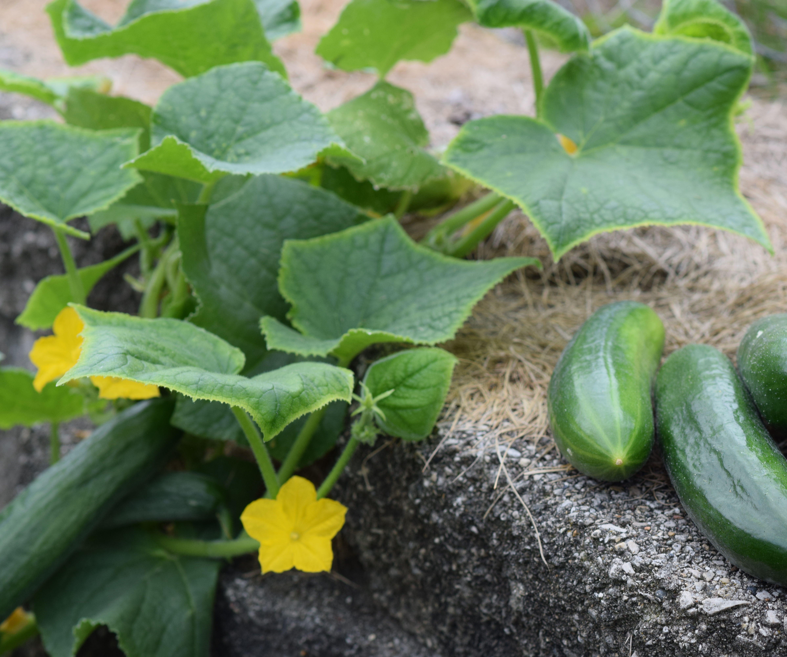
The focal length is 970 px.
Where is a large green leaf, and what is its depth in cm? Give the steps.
Pixel: (622, 141)
Endpoints: (449, 164), (730, 120)
Apparent size = sqrt((730 - 449)^2 + (164 - 120)^2) = 284 px
Real size ≈ 14.9 cm
Depth = focal length * real size / apparent size = 970 * 14.9 / 284 = 50.9 cm
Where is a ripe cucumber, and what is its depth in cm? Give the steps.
Pixel: (607, 391)
Endpoints: (592, 476), (624, 301)
Apparent size = sqrt((624 - 592)^2 + (476 - 301)^2) = 178 px
Real size ≈ 8.0 cm
Depth = focal length * real size / apparent size = 970 * 8.0 / 178 = 43.6 cm
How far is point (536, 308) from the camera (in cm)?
56.6
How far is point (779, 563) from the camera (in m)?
0.374
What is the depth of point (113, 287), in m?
0.692
